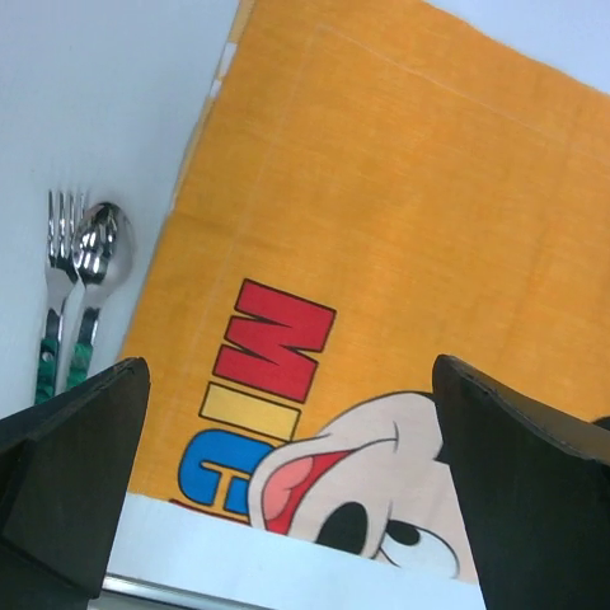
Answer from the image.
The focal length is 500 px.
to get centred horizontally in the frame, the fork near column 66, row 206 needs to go right.
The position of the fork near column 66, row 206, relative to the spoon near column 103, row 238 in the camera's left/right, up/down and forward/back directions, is 2.5cm to the left, 2.2cm up and 0.1cm back.
